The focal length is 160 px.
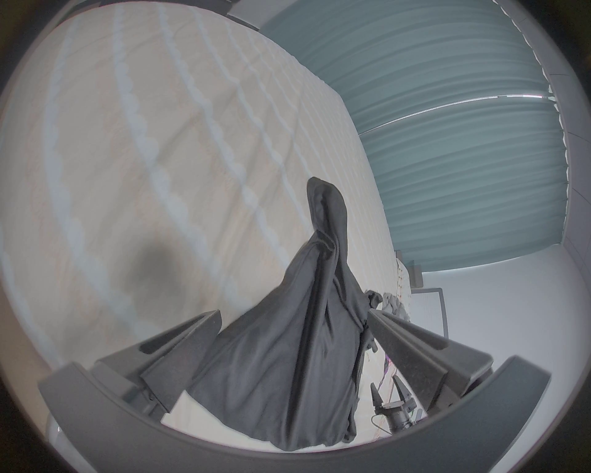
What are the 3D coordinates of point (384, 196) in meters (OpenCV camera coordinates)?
(0.877, -0.398, 1.421)

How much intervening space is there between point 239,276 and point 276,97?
1.039 feet

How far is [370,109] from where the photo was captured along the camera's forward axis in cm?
105.8

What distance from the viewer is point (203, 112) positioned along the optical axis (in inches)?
5.08

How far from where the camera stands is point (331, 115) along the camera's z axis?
522mm

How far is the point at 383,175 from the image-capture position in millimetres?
1319

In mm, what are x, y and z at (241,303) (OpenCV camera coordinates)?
(-51, 63, 140)

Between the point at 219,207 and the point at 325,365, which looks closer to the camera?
the point at 219,207

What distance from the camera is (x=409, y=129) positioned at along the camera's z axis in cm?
99.8

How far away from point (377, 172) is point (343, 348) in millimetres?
1500

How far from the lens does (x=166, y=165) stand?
102 mm

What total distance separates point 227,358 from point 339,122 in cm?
83.3

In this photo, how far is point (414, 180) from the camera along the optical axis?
1203 millimetres

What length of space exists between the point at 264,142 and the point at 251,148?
0.106 ft

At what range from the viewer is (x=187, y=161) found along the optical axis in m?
0.12

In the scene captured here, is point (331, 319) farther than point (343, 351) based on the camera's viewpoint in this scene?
No

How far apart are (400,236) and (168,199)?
1912 millimetres

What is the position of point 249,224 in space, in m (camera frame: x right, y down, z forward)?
(-0.047, -0.013, 0.163)

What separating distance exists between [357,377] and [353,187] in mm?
570

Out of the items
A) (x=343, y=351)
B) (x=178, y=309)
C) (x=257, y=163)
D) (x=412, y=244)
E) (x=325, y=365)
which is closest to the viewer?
(x=178, y=309)

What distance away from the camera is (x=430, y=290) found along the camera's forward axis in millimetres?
1330

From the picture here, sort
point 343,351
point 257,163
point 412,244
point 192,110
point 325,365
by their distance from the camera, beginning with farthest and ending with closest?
point 412,244
point 343,351
point 325,365
point 257,163
point 192,110

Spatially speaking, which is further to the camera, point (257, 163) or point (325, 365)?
point (325, 365)
